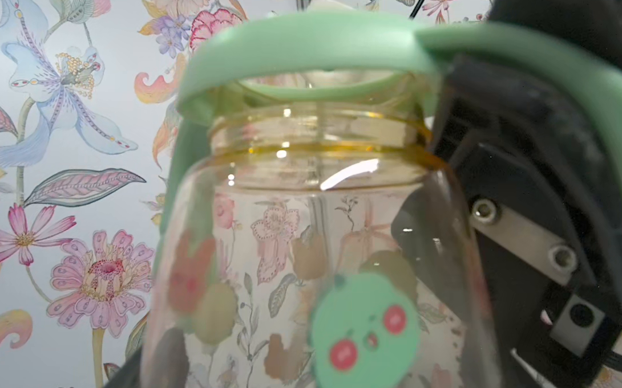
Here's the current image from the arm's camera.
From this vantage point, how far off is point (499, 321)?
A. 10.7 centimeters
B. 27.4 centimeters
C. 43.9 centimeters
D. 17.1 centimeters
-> A. 10.7 centimeters
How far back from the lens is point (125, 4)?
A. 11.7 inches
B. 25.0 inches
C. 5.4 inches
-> B. 25.0 inches
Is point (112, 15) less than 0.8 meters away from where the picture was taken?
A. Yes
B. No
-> A. Yes
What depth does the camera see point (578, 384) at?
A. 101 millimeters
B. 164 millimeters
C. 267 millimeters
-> A. 101 millimeters
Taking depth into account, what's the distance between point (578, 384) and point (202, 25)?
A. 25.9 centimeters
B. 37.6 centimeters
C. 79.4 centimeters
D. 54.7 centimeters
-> C. 79.4 centimeters
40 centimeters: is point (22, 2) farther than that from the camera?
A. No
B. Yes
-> B. Yes
